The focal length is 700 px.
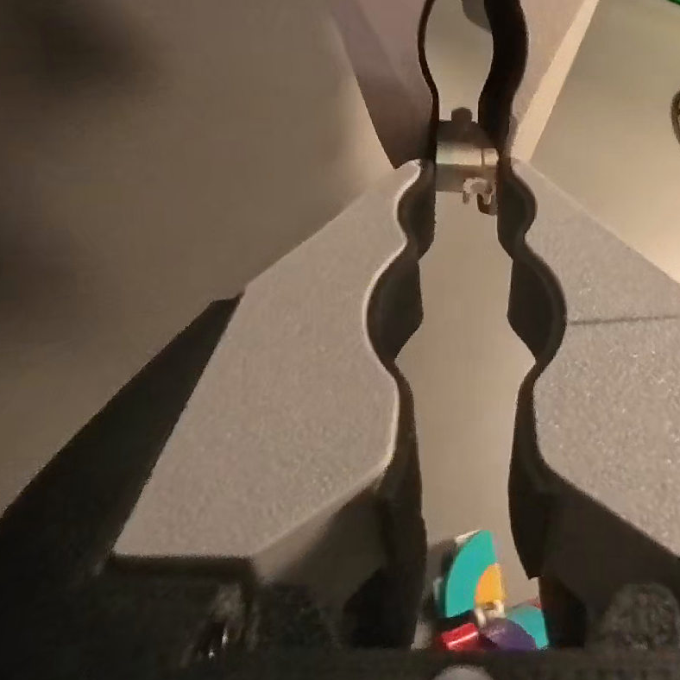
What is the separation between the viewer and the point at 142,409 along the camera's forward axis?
8.7 cm

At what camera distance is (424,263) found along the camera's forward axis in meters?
0.21

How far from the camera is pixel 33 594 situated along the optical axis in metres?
0.07

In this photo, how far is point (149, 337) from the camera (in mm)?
181

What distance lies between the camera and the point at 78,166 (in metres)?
0.19

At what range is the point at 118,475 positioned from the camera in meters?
0.08
